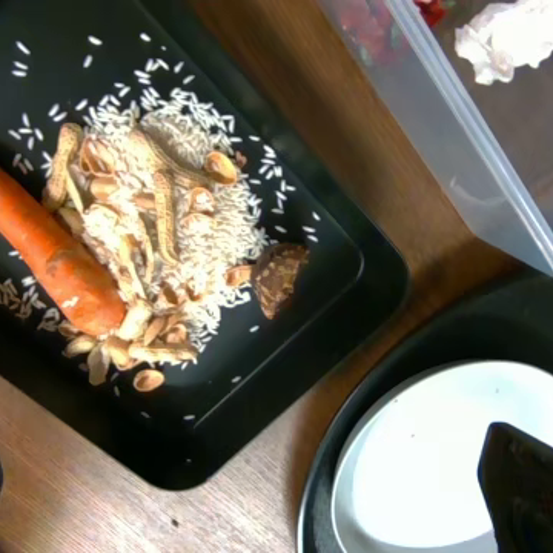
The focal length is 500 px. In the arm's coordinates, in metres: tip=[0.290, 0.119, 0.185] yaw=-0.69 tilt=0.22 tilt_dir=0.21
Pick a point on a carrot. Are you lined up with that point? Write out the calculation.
Carrot: at (74, 277)
Spot straight below the gripper: (196, 247)
Error right in the image ≈ -0.061 m
Error up in the image ≈ -0.010 m
Image right, in the arm's axes = (cos(yaw), sin(yaw)) = (cos(-0.69), sin(-0.69)) = (0.771, -0.637)
Image up, in the arm's axes = (-sin(yaw), cos(yaw)) = (0.637, 0.771)
Move = error right · image right + error up · image up = -0.061 · (0.771, -0.637) + (-0.010) · (0.637, 0.771) = (-0.053, 0.031) m
New position = tip + move = (0.290, 0.119) + (-0.053, 0.031) = (0.237, 0.150) m
Length of the move = √((-0.053)² + 0.031²) = 0.061 m
Lined up (within 0.02 m)? 0.061 ≥ 0.02, so no
